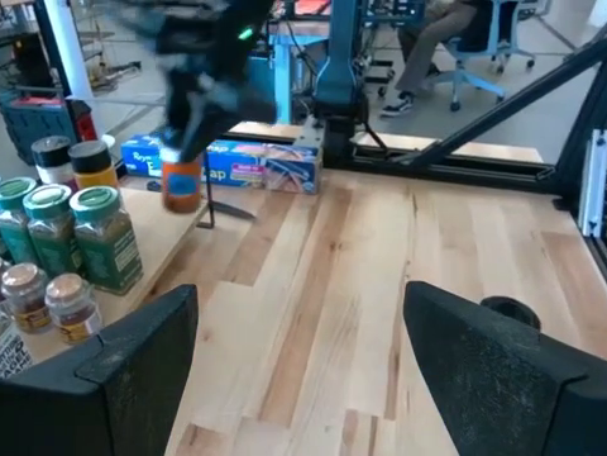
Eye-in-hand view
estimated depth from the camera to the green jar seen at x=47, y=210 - 38.1 centimetres
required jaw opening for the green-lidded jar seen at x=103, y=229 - 5.1 centimetres
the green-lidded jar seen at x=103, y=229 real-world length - 11.1 centimetres
